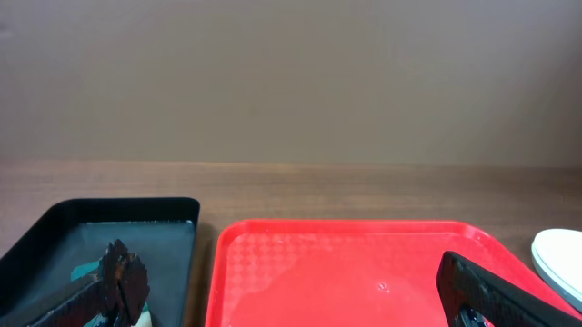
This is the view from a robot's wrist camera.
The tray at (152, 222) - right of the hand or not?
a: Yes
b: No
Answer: b
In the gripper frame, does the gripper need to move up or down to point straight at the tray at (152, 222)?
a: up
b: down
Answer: b
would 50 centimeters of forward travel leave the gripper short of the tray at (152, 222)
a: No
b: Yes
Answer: a
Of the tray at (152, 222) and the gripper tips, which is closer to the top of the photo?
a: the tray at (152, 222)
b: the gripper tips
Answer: a
